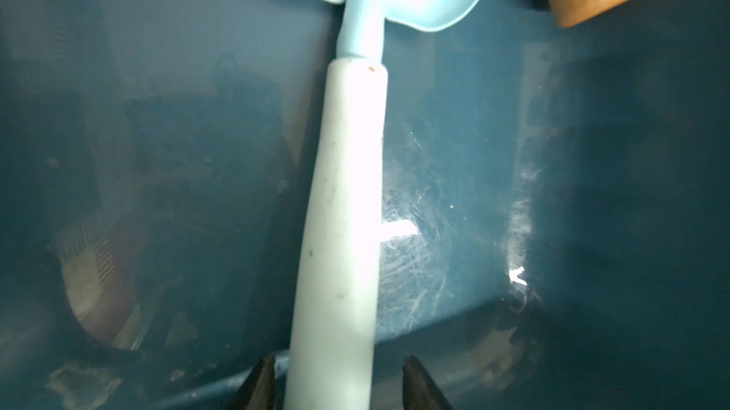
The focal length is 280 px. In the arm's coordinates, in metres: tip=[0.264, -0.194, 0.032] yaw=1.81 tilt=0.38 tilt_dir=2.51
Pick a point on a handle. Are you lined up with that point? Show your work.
Handle: pixel (326, 409)
Spot straight below the gripper: (343, 346)
Error right in the picture: about -0.011 m
Error up in the picture: about 0.001 m
Picture right, in the arm's axes = (cos(yaw), sin(yaw)) = (cos(1.81), sin(1.81)) = (-0.237, 0.972)
Picture up, in the arm's axes = (-sin(yaw), cos(yaw)) = (-0.972, -0.237)
Move = error right * picture right + error up * picture up = -0.011 * (-0.237, 0.972) + 0.001 * (-0.972, -0.237) = (0.002, -0.011) m
Goal = tip + move = (0.264, -0.194) + (0.002, -0.011) = (0.266, -0.205) m
Distance to move = sqrt(0.002^2 + (-0.011)^2) = 0.011 m
Lined up (within 0.02 m)? 0.011 < 0.02, so yes
